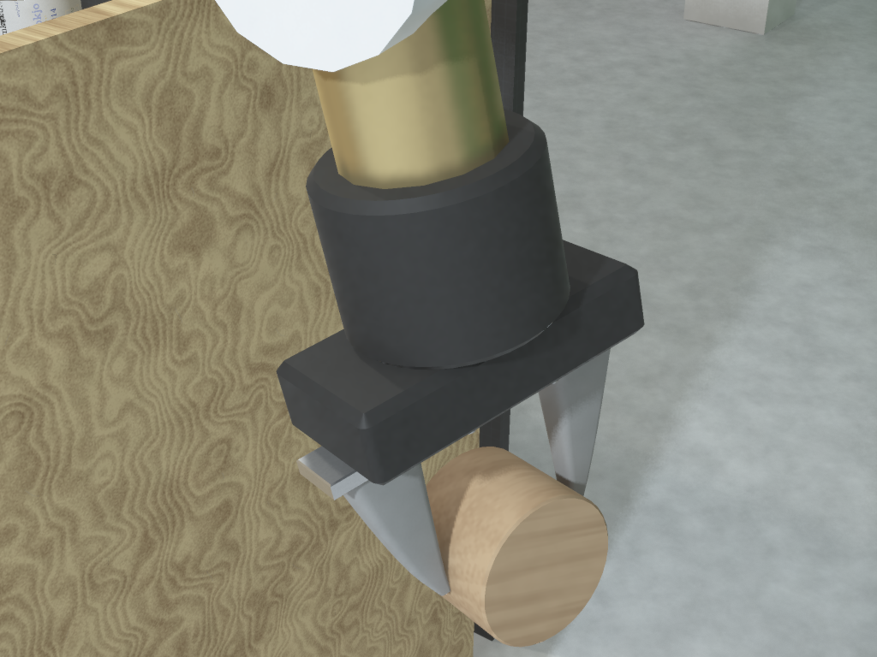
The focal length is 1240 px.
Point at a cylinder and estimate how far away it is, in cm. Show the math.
Position in the image: (516, 545)
Endpoints: (464, 613), (548, 475)
Apparent span = sqrt((548 - 464)**2 + (613 - 475)**2) = 162 px
Real span ~ 5.5 cm
Depth = focal length * real span / apparent span = 1240 * 5.5 / 162 = 42.1 cm
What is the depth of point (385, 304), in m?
0.35
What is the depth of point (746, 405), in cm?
196.8
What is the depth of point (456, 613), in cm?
114.9
